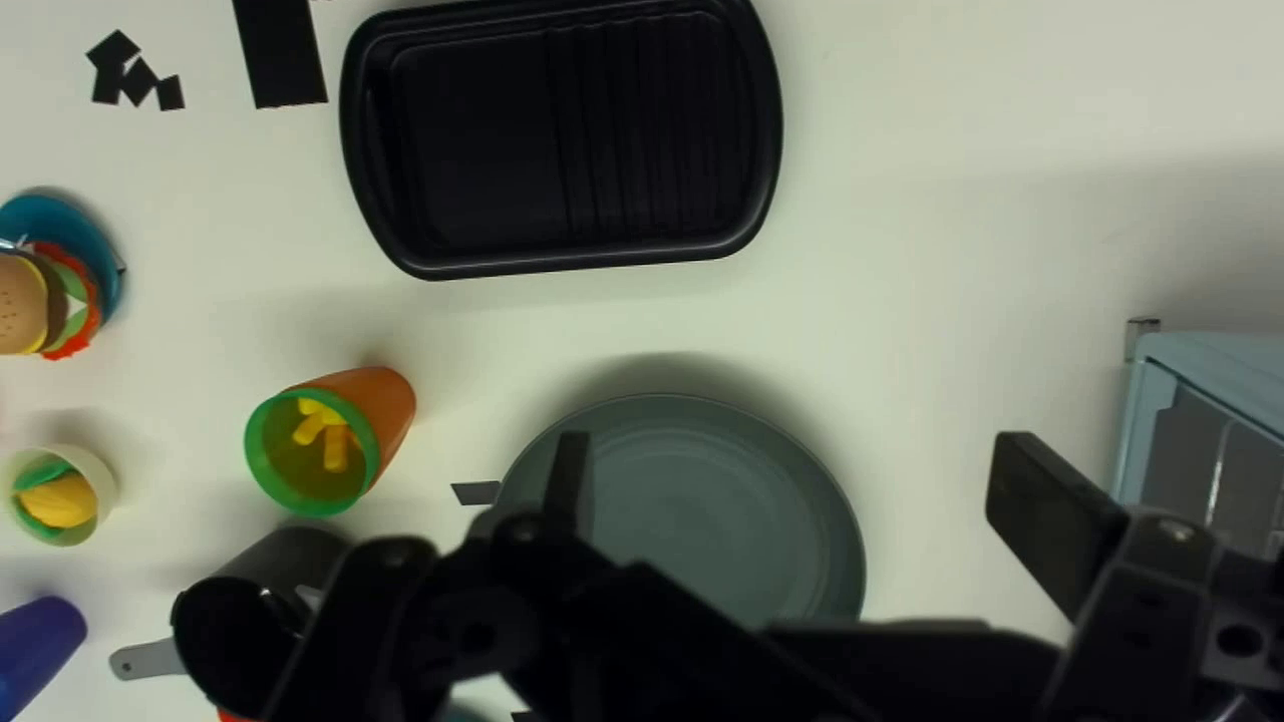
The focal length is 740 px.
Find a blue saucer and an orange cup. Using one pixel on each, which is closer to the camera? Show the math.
Blue saucer: at (37, 217), depth ≈ 49.6 cm
Orange cup: at (358, 414), depth ≈ 42.1 cm
Depths: 42.1 < 49.6
Answer: orange cup
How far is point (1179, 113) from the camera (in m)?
0.396
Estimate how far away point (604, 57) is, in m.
0.426
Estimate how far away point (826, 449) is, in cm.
48.1
